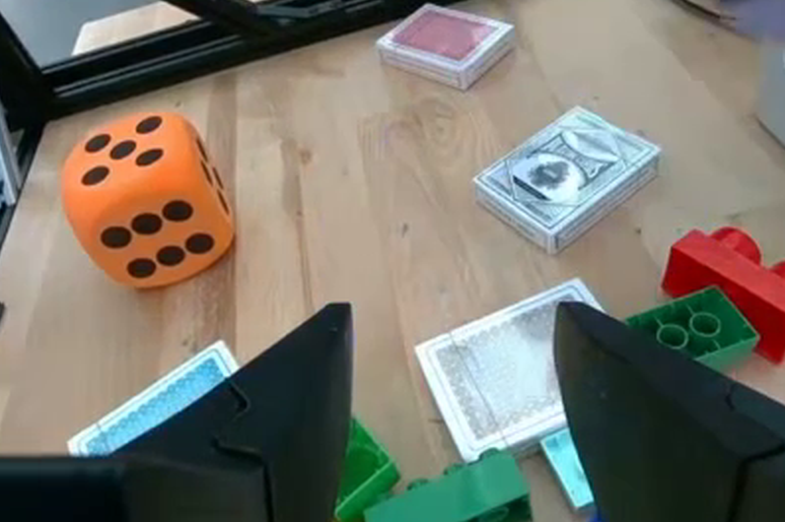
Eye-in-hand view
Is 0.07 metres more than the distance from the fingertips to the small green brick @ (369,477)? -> No.
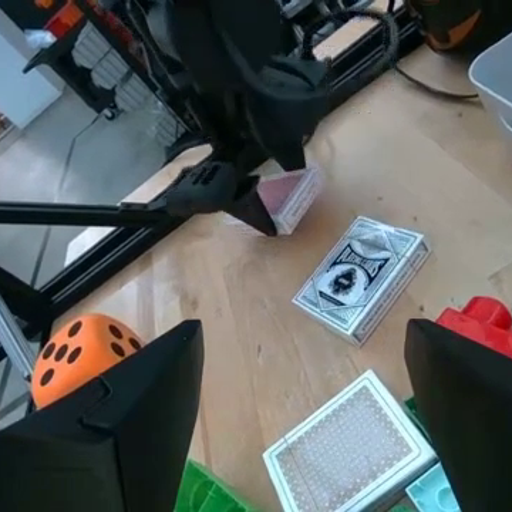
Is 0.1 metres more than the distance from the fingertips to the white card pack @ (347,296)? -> No.
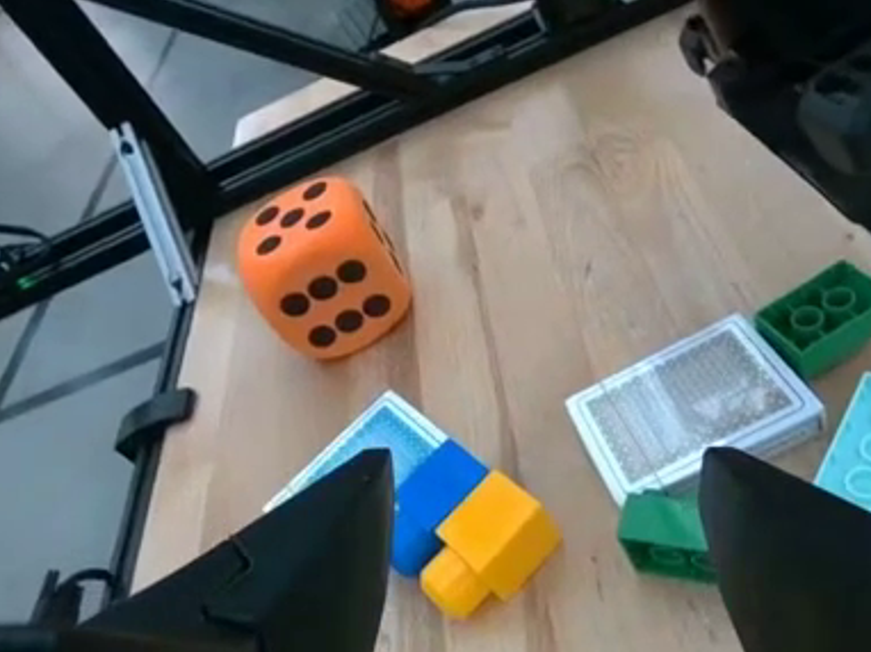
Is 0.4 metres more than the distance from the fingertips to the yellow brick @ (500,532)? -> Yes.
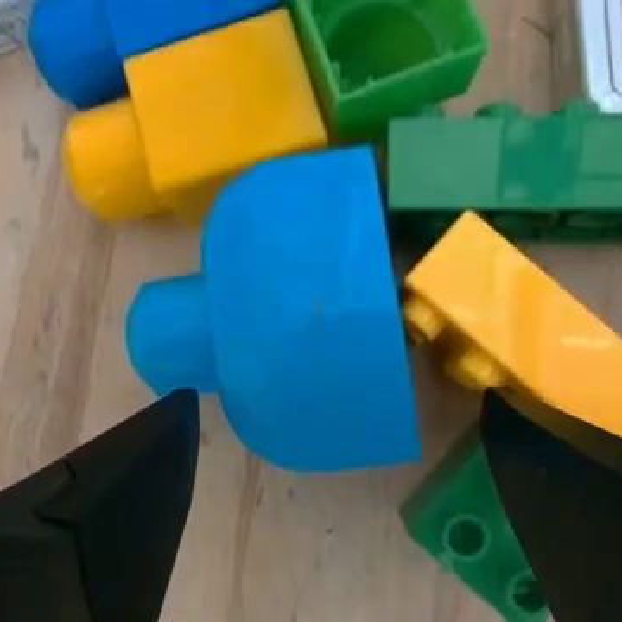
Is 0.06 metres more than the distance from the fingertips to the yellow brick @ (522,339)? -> Yes.
